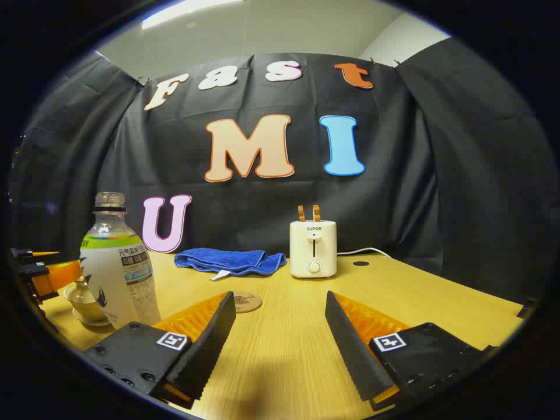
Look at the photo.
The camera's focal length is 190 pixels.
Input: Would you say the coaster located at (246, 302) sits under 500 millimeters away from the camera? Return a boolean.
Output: True
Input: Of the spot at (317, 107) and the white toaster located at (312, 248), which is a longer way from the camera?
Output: The spot at (317, 107)
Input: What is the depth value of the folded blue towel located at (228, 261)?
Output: 652 millimeters
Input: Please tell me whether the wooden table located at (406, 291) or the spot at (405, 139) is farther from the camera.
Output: The spot at (405, 139)
